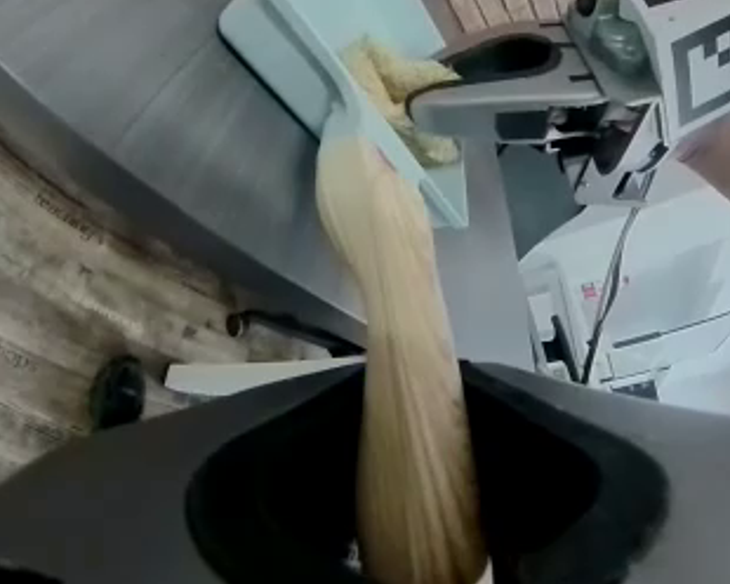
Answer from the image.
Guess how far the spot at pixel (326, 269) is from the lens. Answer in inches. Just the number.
6
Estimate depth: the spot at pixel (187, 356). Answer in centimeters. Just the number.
82
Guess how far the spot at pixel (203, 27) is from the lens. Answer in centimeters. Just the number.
10
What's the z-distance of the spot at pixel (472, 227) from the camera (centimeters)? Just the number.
33
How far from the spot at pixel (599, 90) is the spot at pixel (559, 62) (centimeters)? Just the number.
3
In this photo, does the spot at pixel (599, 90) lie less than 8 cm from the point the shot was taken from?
nope
